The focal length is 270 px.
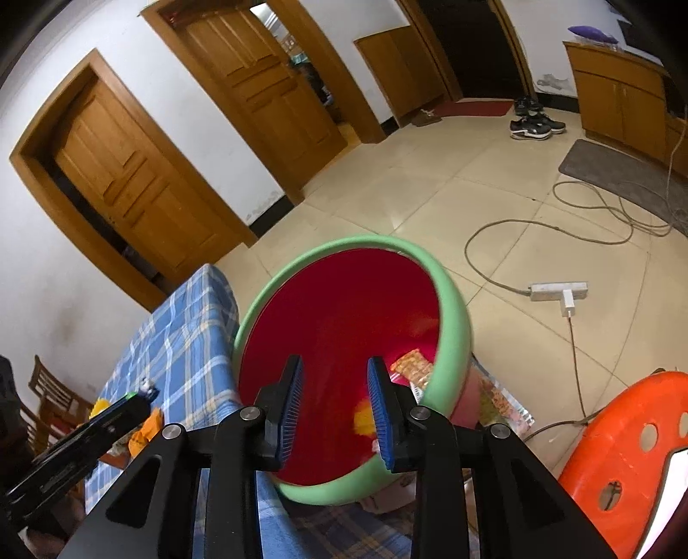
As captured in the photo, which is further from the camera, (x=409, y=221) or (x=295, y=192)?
(x=295, y=192)

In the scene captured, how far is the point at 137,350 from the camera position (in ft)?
1.259

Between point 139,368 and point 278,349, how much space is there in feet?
0.849

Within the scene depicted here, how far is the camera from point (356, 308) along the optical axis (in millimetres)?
333

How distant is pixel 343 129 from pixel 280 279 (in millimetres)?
2842

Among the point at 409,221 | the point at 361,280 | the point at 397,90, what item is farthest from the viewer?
the point at 397,90

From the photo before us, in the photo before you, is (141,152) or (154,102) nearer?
(154,102)

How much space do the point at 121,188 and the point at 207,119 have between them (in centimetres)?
88.0

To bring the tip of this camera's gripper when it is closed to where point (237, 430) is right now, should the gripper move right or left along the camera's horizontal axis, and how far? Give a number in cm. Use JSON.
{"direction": "left", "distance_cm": 3.1}

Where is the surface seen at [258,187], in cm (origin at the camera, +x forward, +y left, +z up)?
(166.8, 54.9, 73.7)

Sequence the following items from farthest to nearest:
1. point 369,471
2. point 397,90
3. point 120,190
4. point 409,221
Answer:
1. point 397,90
2. point 120,190
3. point 409,221
4. point 369,471

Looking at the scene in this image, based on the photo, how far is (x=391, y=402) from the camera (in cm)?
8.6

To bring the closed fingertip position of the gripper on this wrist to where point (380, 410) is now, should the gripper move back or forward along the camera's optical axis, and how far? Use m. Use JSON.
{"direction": "back", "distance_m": 0.043}

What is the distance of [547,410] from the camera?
0.434 metres

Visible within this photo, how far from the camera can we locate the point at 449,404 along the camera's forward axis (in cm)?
12.3

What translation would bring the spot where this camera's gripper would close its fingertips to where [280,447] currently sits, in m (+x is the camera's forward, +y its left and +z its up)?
(-0.061, 0.018, -0.009)

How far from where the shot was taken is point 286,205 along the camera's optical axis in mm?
1831

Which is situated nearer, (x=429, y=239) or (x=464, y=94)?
(x=429, y=239)

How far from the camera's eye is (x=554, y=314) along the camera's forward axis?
552mm

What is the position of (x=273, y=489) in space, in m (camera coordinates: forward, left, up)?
(0.137, 0.043, -0.129)

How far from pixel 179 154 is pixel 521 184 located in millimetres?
1892

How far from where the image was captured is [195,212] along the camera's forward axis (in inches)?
67.56

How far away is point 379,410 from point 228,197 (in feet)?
5.978

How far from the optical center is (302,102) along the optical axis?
1832mm

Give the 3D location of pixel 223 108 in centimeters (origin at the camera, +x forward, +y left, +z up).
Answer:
(127.7, 73.1, 119.3)

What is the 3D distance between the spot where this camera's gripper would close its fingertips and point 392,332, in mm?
250

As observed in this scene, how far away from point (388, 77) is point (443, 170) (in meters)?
1.201
